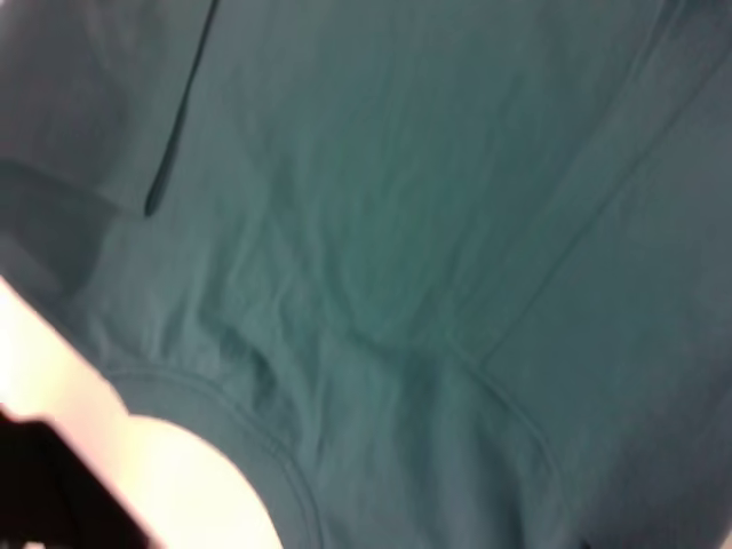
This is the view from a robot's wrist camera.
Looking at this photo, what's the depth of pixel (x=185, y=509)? ~0.390 m
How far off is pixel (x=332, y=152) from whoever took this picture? ~0.345 m
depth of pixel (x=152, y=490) ~0.407 m
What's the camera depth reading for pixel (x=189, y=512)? ~0.388 m
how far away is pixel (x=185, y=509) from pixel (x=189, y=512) ~0.003 m
